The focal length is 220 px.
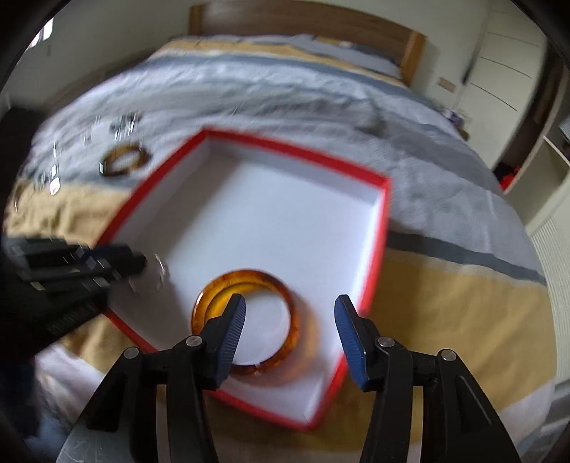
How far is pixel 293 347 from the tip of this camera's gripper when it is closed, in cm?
3.3

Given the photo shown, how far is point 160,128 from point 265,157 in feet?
0.697

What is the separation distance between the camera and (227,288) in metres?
0.155

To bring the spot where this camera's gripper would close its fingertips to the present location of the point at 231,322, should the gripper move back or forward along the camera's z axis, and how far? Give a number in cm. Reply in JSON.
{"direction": "back", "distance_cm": 3.8}

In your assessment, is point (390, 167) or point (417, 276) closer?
point (417, 276)

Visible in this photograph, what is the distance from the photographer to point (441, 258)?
0.626 ft

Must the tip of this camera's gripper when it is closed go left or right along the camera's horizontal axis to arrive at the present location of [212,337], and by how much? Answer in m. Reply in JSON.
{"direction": "left", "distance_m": 0.032}

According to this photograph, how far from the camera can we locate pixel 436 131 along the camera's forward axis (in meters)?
0.441

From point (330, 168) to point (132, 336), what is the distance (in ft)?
0.698

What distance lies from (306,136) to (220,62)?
774 millimetres

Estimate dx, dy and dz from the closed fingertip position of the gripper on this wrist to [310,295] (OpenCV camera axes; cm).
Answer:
(1.4, 0.3, 3.2)

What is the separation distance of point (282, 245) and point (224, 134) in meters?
0.142

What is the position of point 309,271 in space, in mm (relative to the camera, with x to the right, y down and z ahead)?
(15, 22, 173)

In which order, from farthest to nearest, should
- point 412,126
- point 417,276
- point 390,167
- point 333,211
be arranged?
point 412,126 → point 390,167 → point 333,211 → point 417,276

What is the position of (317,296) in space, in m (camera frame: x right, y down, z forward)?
(0.020, 0.041, 0.162)

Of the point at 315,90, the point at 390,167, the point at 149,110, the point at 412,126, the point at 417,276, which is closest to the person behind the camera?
the point at 417,276

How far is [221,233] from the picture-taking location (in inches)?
7.26

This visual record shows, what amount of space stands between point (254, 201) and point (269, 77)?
52.8cm

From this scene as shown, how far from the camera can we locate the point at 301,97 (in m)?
0.391

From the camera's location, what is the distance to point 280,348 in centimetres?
13.2

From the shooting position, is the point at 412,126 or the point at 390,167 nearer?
the point at 390,167

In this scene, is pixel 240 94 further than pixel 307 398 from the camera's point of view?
Yes

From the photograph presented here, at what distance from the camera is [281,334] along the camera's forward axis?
0.475 feet

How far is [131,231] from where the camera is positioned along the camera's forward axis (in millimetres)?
162

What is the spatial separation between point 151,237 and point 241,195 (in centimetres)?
9.6

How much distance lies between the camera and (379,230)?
159 millimetres

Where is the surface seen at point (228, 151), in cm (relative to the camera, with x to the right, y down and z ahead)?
(-7.1, -10.5, 23.0)
